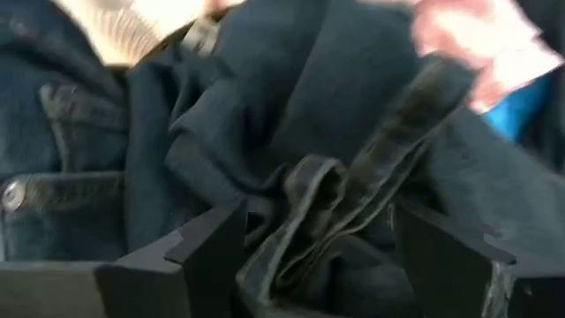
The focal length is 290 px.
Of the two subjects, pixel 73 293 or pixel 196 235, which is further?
pixel 196 235

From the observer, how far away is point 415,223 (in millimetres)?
86

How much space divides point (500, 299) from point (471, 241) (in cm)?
1.4

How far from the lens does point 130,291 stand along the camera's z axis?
0.04m

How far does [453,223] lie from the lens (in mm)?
79

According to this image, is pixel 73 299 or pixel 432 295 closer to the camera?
pixel 73 299

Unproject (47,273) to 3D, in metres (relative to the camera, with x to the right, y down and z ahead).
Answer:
(-0.030, 0.014, 0.035)

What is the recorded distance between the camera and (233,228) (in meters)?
0.09

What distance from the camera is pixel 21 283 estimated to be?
36 mm

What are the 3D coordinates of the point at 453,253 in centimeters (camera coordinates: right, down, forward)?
(4.1, 2.3, 7.0)

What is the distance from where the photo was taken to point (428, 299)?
0.264ft

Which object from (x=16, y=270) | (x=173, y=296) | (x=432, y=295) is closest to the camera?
(x=16, y=270)

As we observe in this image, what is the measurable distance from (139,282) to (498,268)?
67 millimetres

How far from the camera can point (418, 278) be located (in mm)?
85

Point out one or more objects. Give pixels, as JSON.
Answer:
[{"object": "jeans", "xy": [53, 177]}]

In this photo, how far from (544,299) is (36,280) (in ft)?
0.25

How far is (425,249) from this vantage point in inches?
3.20

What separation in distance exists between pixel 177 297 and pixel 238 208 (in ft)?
0.14
